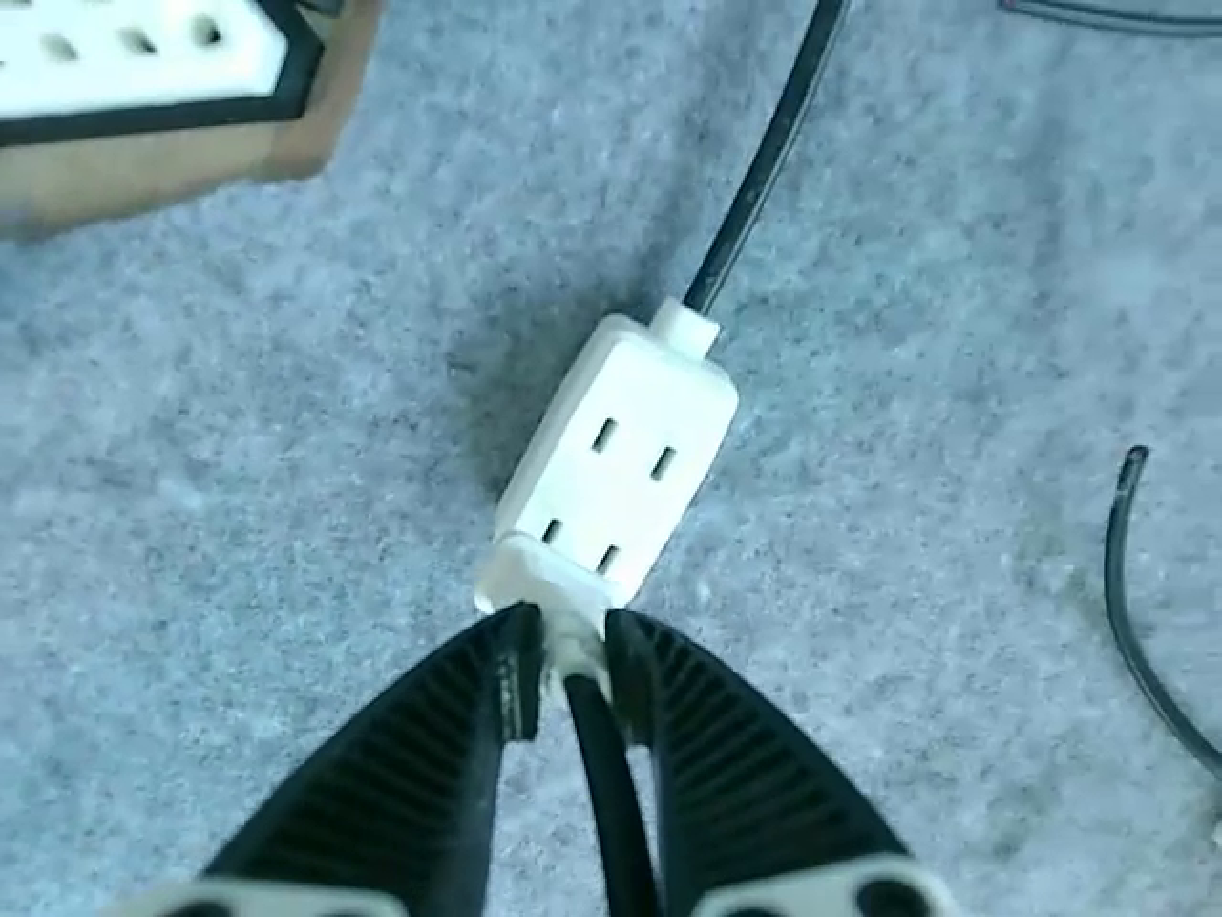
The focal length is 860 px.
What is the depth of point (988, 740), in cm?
20.9
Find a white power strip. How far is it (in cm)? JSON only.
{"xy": [115, 54], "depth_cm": 12.0}
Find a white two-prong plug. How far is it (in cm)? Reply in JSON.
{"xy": [545, 581], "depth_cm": 14.5}
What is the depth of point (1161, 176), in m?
0.16
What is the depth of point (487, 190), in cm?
14.6
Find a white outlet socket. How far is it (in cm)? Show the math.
Position in the image: (615, 469)
Edges: (565, 556), (694, 313)
Apparent span = √((694 − 565)² + (556 − 313)²) = 275 px
Real span ≈ 4.8 cm
Depth = focal length × real span / apparent span = 860 × 4.8 / 275 = 15.0 cm
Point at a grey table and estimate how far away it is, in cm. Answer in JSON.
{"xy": [955, 574], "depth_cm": 19.0}
